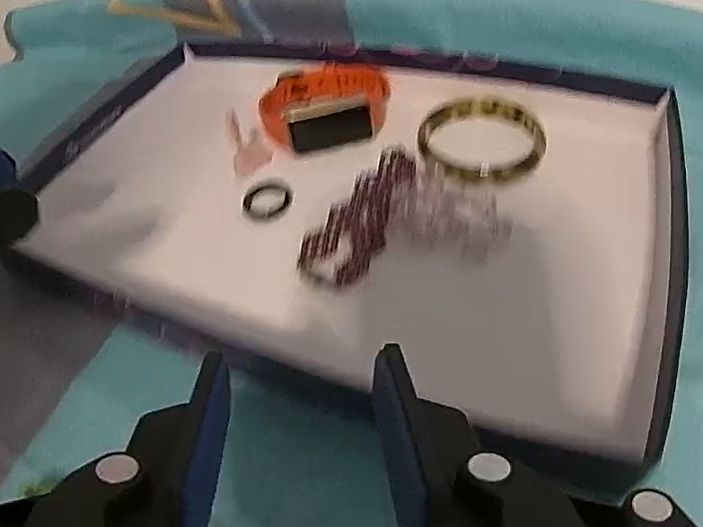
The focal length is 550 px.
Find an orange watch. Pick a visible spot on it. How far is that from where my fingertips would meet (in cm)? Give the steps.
Where the fingertips would meet: pixel (303, 382), depth ≈ 12.9 cm
Orange watch: pixel (328, 105), depth ≈ 25.9 cm
Ahead = object depth - fingertip depth = 25.9 - 12.9 = 13.0 cm
Right of the fingertips ≈ 1.3 cm
Down from the fingertips ≈ -9.6 cm
Distance = sqrt(ahead^2 + right^2 + down^2) = sqrt(13.0^2 + 1.3^2 + (-9.6)^2) = 16.2 cm
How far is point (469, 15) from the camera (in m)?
0.307
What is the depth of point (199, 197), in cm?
26.8
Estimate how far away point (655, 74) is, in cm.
26.2
